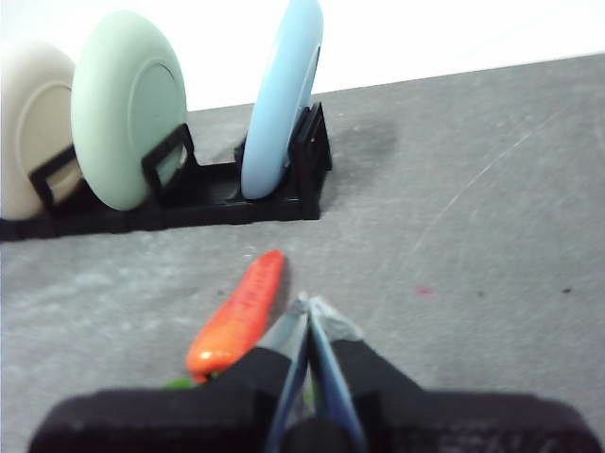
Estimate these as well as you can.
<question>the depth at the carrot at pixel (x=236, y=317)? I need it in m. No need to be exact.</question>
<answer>0.27 m</answer>
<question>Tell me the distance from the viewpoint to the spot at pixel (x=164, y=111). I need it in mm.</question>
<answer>447 mm</answer>
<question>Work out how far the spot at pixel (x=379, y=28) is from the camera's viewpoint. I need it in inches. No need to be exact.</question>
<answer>27 in</answer>
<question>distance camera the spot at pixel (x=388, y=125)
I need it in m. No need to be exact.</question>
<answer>0.57 m</answer>
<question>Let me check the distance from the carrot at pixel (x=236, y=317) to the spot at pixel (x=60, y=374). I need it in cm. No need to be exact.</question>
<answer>14 cm</answer>
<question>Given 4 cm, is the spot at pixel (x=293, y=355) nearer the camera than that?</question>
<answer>Nope</answer>
